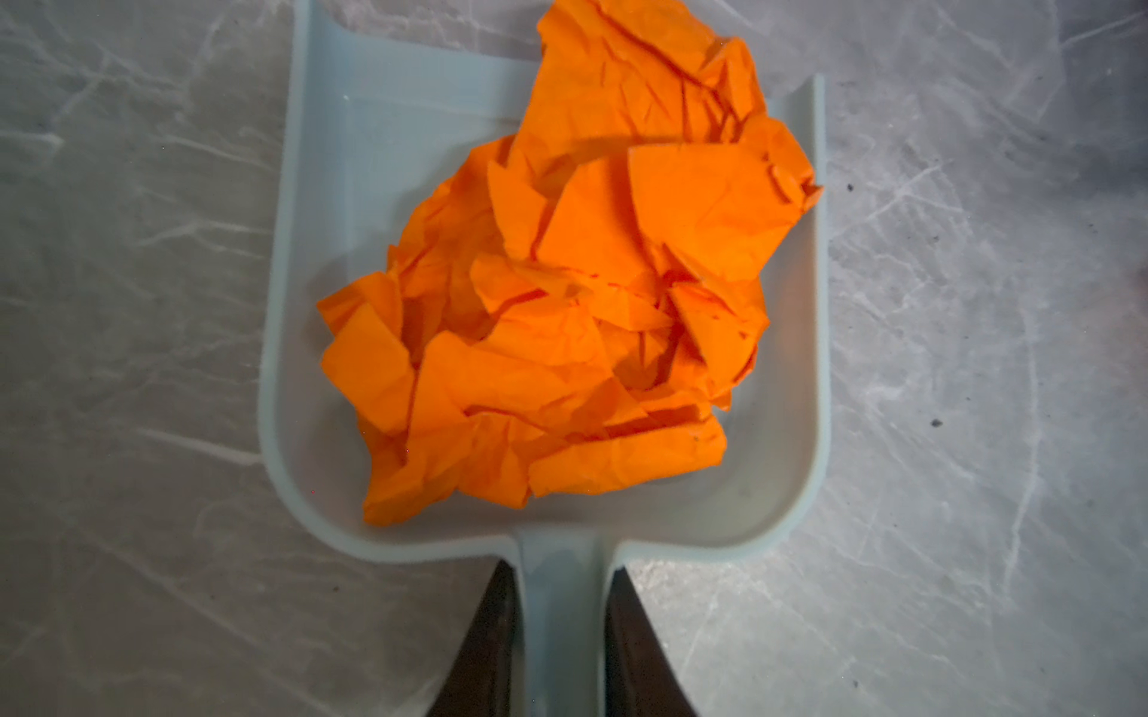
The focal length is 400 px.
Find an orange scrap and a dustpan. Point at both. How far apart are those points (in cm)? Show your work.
Orange scrap: at (536, 359), depth ≈ 8.6 cm
Dustpan: at (392, 108), depth ≈ 10.4 cm
Difference across the image ≈ 7.1 cm
Depth difference = 10.4 − 8.6 = 1.8 cm
Total distance = √(difference across the image² + depth difference²) = √(7.1² + 1.8²) = 7.3 cm
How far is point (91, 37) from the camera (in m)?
0.096
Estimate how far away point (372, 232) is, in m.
0.100
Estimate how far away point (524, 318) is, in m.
0.082
